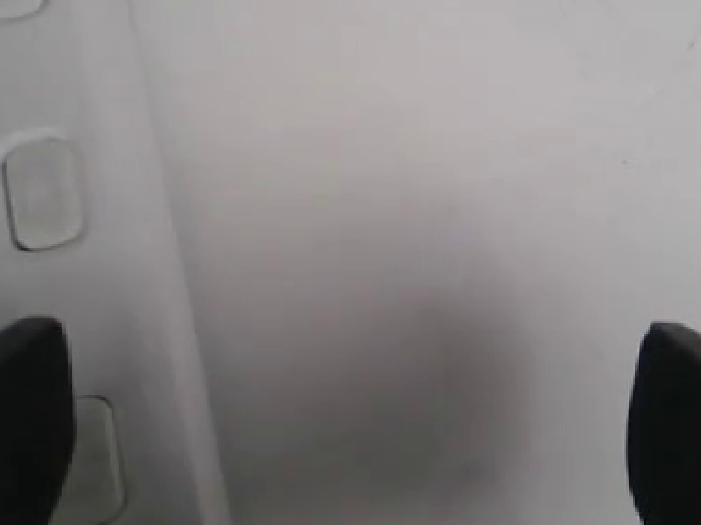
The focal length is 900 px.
Operator: If I want the fingers aimed exactly at the partly covered switch, how do I shift them without going forward?
Robot: Left: 0.037m and down: 0.012m.
Operator: If we only count the gripper's forward direction, how far is the partly covered switch from the fingertips?
Robot: About 0.010m.
